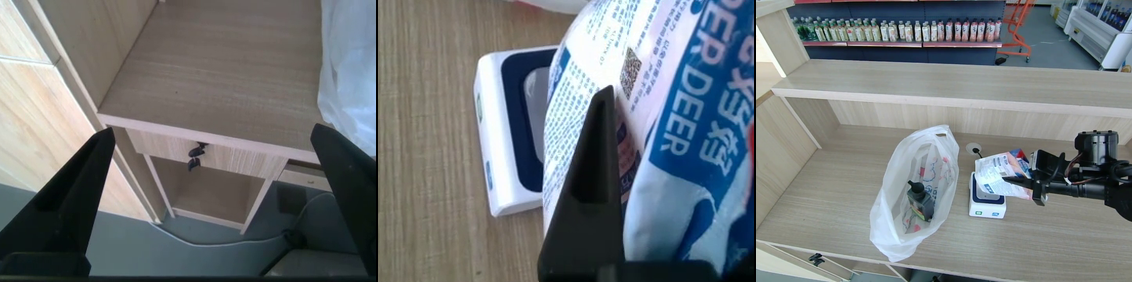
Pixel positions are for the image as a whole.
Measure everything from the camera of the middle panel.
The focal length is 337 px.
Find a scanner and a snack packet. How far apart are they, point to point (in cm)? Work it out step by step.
Scanner: pixel (511, 132), depth ≈ 19.3 cm
Snack packet: pixel (707, 80), depth ≈ 5.7 cm
Difference in the image plane ≈ 7.3 cm
Depth difference = 19.3 - 5.7 = 13.6 cm
Total distance = sqrt(difference in the image plane^2 + depth difference^2) = sqrt(7.3^2 + 13.6^2) = 15.4 cm
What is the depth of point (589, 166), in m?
0.09
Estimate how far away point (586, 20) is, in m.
0.14
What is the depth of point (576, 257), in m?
0.07
